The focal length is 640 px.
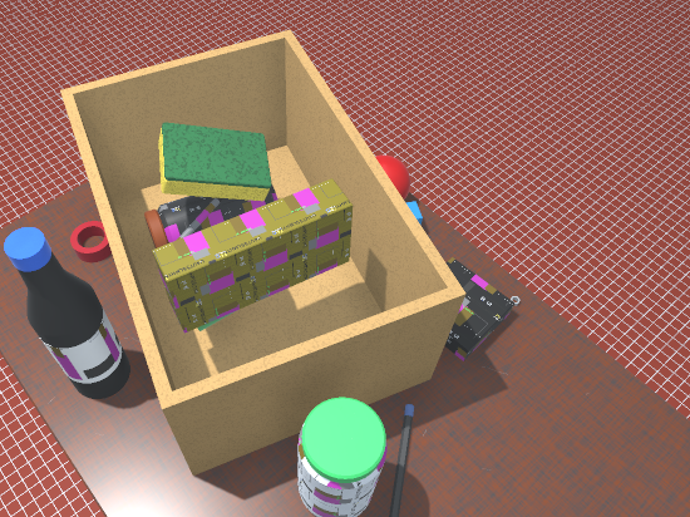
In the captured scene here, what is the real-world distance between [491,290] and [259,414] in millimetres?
302

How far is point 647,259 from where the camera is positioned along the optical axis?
6.284ft

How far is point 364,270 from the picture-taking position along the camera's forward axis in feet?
2.380

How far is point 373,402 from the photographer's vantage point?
0.656 meters

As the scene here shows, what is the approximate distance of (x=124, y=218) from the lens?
768mm

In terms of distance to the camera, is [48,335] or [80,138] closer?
[48,335]

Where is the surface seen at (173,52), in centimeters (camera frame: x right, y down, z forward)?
(-63.2, -76.0, 233.5)

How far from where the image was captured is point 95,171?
0.590m

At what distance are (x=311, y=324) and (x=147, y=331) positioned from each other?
23.7cm

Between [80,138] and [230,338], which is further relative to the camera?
[230,338]

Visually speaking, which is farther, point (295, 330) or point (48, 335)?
point (295, 330)

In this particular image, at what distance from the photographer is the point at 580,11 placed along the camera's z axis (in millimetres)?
2589

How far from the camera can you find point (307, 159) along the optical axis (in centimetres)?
78.8

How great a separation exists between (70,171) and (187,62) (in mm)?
1471

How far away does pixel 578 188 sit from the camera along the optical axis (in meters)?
2.057

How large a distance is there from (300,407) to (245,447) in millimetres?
73

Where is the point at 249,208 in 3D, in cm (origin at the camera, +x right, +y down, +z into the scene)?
(-10.9, -5.6, 72.3)
